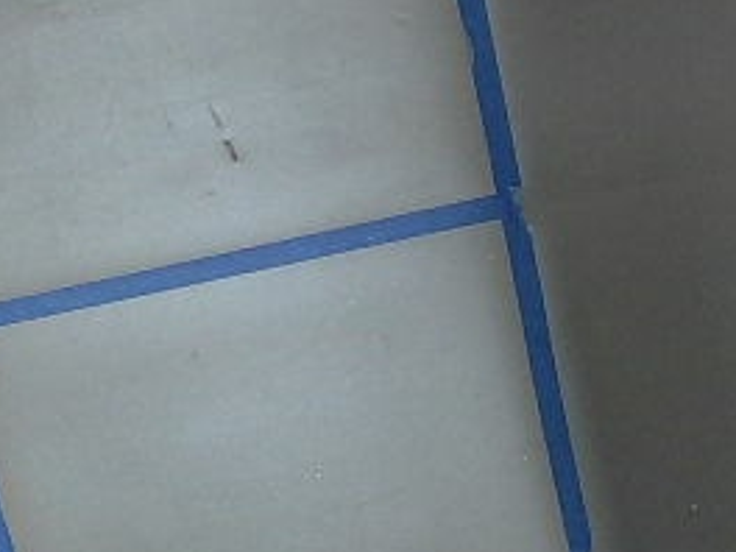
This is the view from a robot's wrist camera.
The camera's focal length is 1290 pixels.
the surface at (439, 269) z distance from camera ... 20.1 inches
the surface at (539, 372) distance to camera ... 20.6 inches
the surface at (37, 310) observed depth ... 20.4 inches
the surface at (453, 40) camera range ... 19.0 inches
depth of the surface at (243, 427) ... 20.9 inches
the surface at (221, 469) range from camera ... 21.2 inches
depth to the surface at (536, 98) ... 19.3 inches
the surface at (539, 372) / the surface at (221, 469) distance ... 5.4 inches
